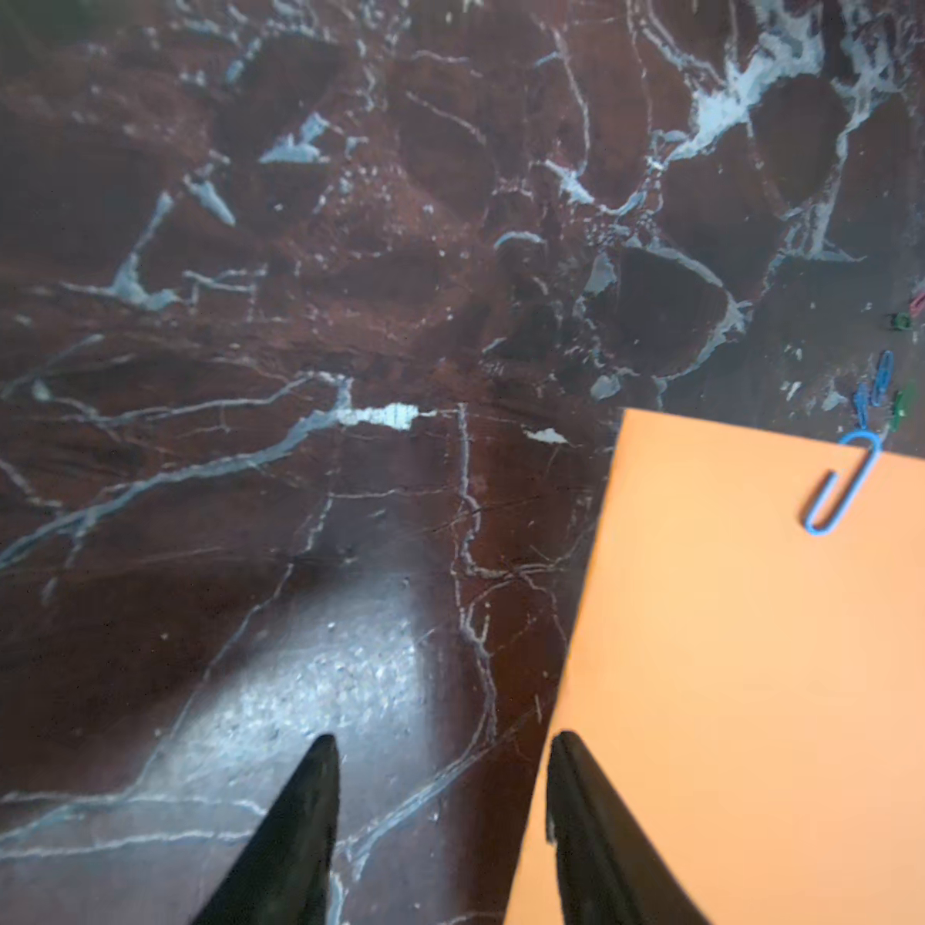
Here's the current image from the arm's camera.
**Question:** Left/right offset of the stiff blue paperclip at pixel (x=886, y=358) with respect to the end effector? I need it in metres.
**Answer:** Right: 0.234 metres.

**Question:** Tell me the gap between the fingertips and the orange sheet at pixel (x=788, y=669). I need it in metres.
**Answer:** 0.082 metres.

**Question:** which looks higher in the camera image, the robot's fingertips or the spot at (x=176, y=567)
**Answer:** The spot at (x=176, y=567).

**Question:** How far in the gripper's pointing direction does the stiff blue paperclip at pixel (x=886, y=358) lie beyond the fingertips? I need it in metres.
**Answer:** 0.205 metres.

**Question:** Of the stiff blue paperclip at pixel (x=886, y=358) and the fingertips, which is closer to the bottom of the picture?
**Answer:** The fingertips.

